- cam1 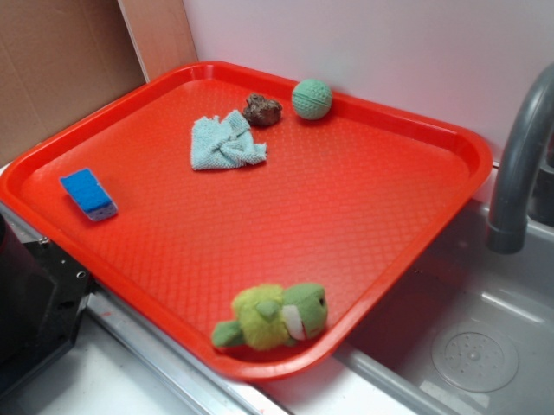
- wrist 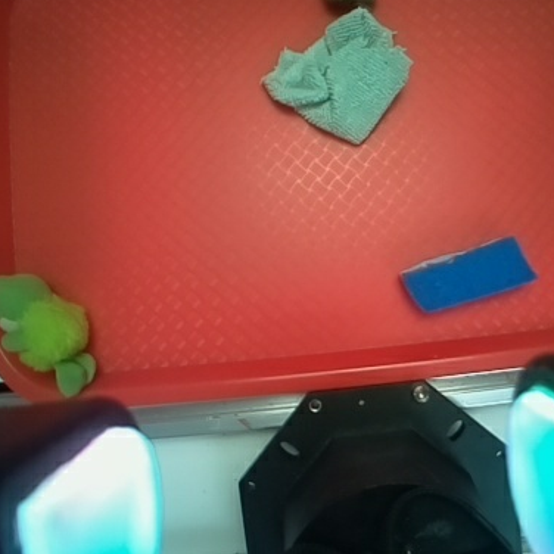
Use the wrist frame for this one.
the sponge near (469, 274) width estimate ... 2.8 centimeters.
